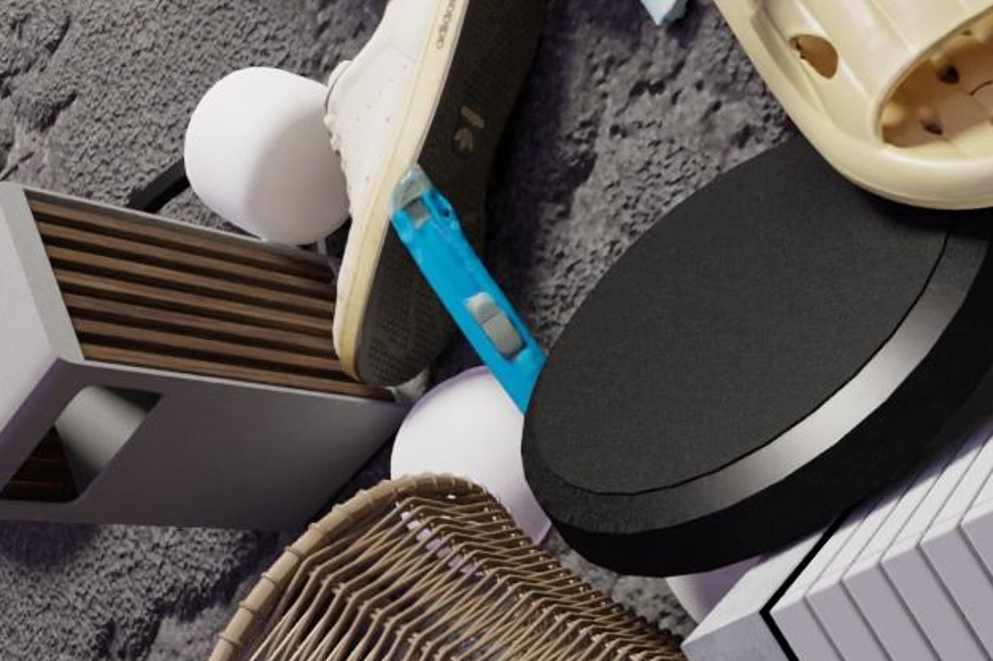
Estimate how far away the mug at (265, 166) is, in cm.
84.4
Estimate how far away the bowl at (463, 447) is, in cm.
75.1
